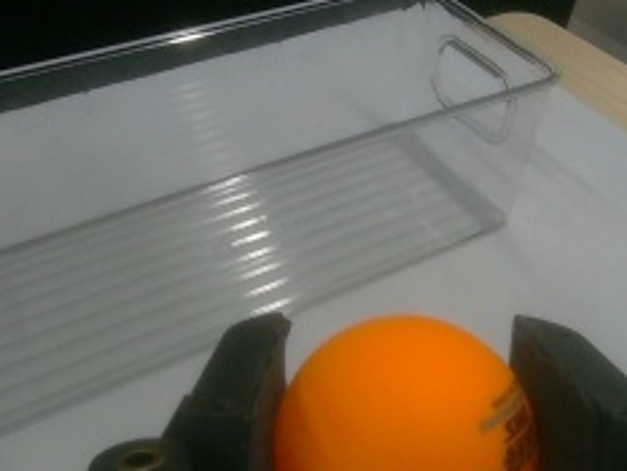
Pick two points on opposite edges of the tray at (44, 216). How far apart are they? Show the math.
Physical size ≈ 12.3 cm
Edge pixels: (127, 43), (195, 348)
Size in pixels = sqrt((195 - 127)^2 + (348 - 43)^2) = 312 px
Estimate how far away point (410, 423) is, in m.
0.070
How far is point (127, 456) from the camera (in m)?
0.068
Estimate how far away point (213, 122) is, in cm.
27.1
